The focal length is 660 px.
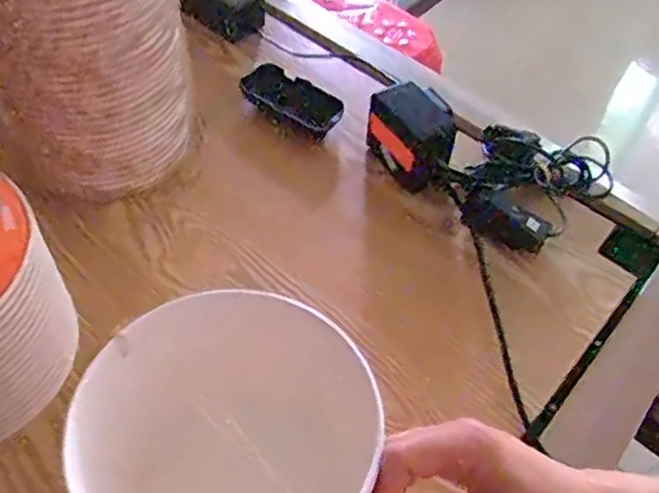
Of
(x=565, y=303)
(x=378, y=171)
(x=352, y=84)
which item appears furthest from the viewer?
(x=352, y=84)

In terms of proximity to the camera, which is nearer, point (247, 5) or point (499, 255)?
point (499, 255)

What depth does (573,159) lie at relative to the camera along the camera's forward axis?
64.7 cm

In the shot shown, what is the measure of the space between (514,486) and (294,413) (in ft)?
0.49

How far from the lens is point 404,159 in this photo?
0.62m

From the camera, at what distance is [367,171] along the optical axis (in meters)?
0.66

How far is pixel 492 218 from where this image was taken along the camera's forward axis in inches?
23.42

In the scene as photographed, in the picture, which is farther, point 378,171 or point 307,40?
point 307,40

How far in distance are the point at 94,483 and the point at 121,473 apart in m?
0.02

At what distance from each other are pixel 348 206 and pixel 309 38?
24.6 centimetres

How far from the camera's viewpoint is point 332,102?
66.4 cm

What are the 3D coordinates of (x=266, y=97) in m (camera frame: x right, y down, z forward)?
(-0.065, -0.153, 0.680)

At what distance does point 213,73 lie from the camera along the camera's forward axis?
690mm

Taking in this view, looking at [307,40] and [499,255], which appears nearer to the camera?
[499,255]

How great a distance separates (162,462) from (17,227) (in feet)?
0.56

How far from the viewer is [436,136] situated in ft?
1.98

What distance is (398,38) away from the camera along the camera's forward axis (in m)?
1.08

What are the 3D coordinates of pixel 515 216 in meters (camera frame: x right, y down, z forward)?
(0.167, -0.027, 0.595)

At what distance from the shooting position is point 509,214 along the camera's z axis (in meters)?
0.59

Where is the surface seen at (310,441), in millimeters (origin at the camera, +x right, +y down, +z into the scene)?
(-12, 126, 431)

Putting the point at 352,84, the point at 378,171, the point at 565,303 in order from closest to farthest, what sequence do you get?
1. the point at 565,303
2. the point at 378,171
3. the point at 352,84

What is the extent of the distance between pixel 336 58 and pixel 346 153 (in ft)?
0.43

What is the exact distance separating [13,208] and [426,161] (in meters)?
0.35
